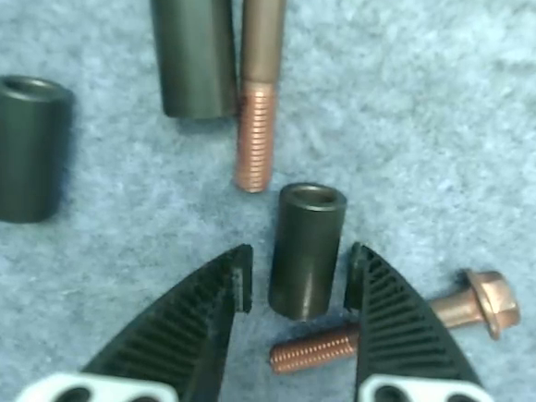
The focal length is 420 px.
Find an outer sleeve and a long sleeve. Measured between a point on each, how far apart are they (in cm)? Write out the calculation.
Outer sleeve: pixel (25, 149), depth ≈ 9.9 cm
Long sleeve: pixel (192, 32), depth ≈ 8.7 cm
Offset in the image plane ≈ 4.8 cm
Depth offset = 9.9 − 8.7 = 1.2 cm
Straight-line distance = √(offset in the image plane² + depth offset²) = √(4.8² + 1.2²) = 4.9 cm
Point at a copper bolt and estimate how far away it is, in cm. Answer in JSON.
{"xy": [456, 309], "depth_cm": 11.8}
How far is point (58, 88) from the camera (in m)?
0.10
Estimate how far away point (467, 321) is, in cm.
11.8
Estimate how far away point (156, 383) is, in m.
0.07
